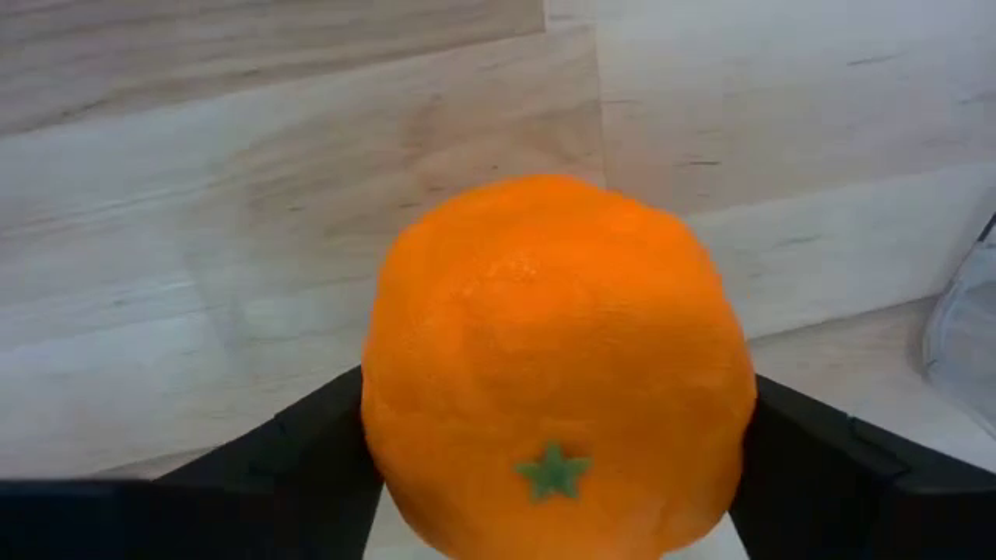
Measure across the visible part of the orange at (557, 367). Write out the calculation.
Actual size ≈ 6.0 cm
Endpoints: (363, 367), (752, 367)
Apparent size = 752 - 363 = 389 px
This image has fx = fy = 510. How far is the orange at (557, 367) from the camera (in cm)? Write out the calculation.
Distance from the camera = focal length × actual size / apparent size = 510 × 6.0 / 389 = 7.9 cm
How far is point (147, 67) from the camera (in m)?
0.095
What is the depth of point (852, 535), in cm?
6.4
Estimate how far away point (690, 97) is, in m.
0.105
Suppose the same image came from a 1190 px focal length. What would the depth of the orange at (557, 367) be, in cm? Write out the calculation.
Distance from the camera = focal length × actual size / apparent size = 1190 × 6.0 / 389 = 18.4 cm
